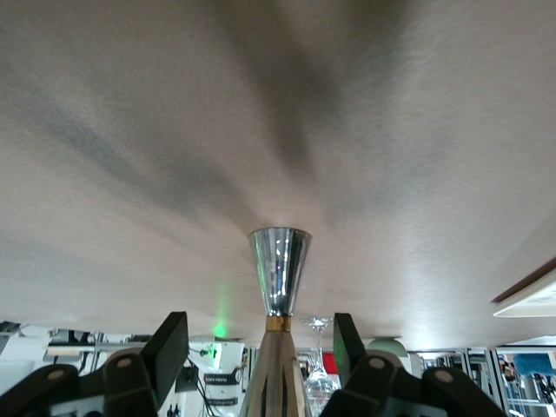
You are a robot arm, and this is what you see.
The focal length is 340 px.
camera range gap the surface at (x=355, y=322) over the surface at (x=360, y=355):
0.53m
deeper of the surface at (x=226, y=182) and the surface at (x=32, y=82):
the surface at (x=226, y=182)
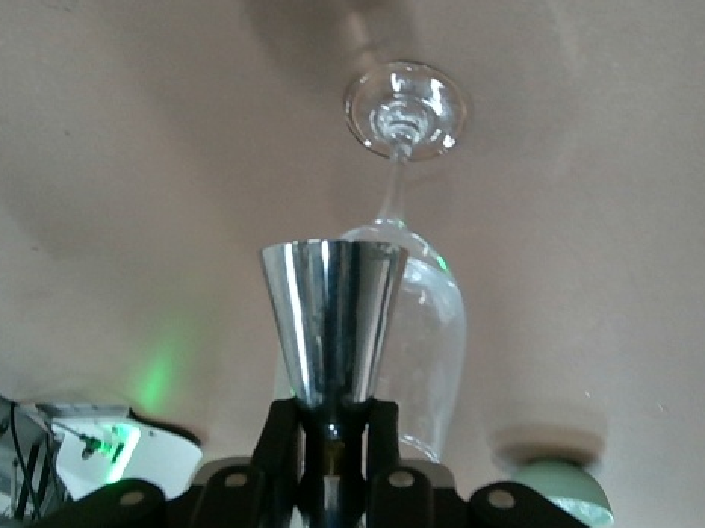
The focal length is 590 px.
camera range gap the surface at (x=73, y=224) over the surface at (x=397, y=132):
0.14m
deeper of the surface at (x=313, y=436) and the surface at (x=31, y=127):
the surface at (x=31, y=127)
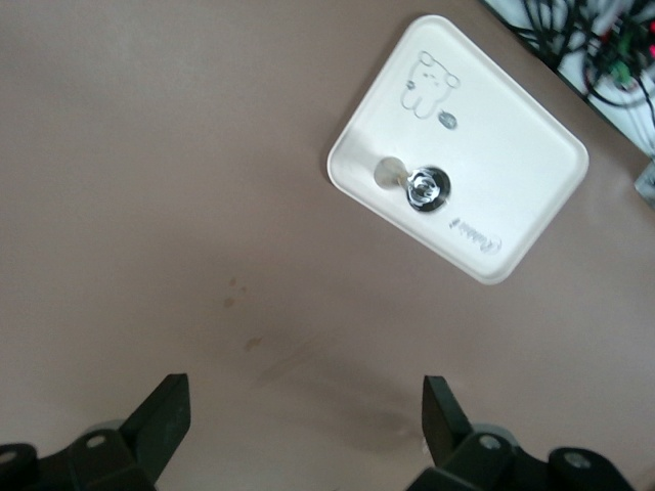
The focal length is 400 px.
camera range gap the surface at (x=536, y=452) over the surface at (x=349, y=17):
0.28m
